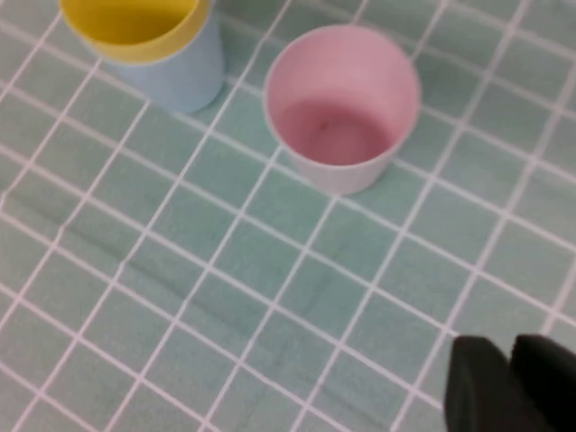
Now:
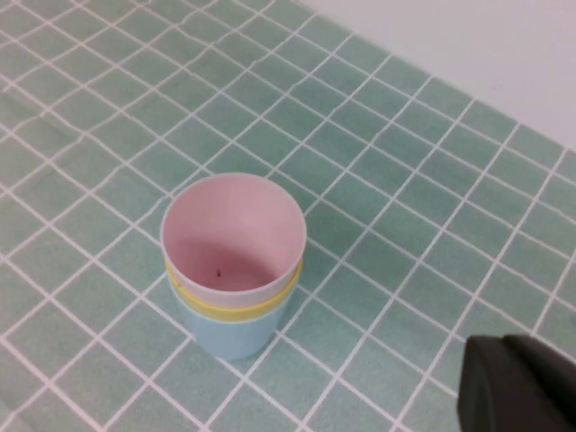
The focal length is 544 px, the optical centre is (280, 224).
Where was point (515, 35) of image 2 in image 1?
out of view
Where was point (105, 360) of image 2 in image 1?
[100, 148]
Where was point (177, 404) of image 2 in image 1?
[173, 177]
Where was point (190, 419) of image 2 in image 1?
[188, 188]
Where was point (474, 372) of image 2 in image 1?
on the gripper
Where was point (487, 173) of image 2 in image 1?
out of view
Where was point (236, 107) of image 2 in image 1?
out of view
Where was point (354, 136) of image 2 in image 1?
out of view
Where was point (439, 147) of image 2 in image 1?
out of view
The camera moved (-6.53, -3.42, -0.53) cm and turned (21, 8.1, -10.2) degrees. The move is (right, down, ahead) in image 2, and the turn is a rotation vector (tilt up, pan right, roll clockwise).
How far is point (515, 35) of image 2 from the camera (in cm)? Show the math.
Same point in image 1: out of view, so can't triangulate
Estimated depth: about 49.2 cm
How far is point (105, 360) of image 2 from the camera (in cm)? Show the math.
Same point in image 1: (100, 148)
Lens distortion: small
Corrected for the turn = (100, 148) rotated by (-21, -8.1, 10.2) degrees = (8, 310)
Parallax in x = 8 - 105 = -97 px
Pixels from centre = 8 - 280 = -272 px
Depth = (focal length * move right - pixels from centre * move ahead) / parallax = (544 * (-6.53) - (-272) * (-0.53)) / (-97) = (-3552.32 - 144.16) / (-97) = -3696.48 / (-97) = 38.1 cm
